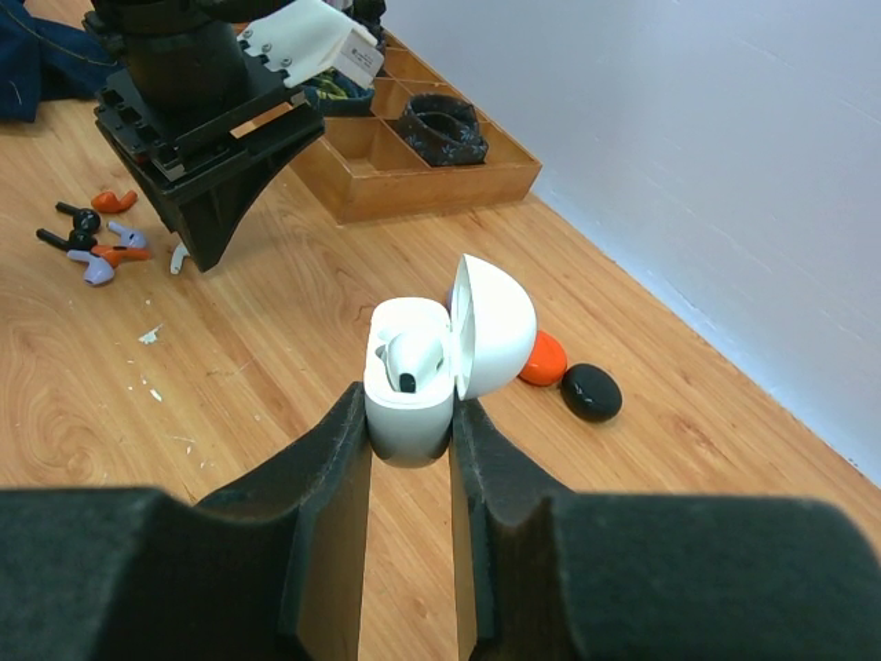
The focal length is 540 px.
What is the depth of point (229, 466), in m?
0.275
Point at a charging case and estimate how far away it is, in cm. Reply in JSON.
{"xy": [487, 329], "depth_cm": 11.4}
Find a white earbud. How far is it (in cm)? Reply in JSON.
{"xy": [415, 351], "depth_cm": 12.0}
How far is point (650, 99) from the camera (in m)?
0.567
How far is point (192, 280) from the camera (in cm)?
35.2
